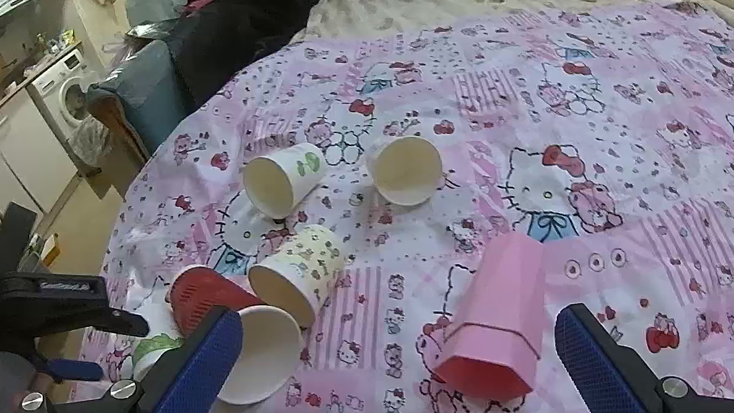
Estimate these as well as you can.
In camera coordinates, the plain cup at [267, 361] has a depth of twenty-eight centimetres.
In camera coordinates, the white paper cup at [277, 180] has a depth of thirty-eight centimetres.
In camera coordinates, the Hello Kitty sheet at [697, 197] has a depth of twenty-nine centimetres.
The longest measurement of the white paper cup at [277, 180] is around nine centimetres.
The white paper cup at [277, 180] has a width of six centimetres.
Straight-line distance, the plain cup at [267, 361] to the Hello Kitty sheet at [697, 197]: forty-two centimetres.
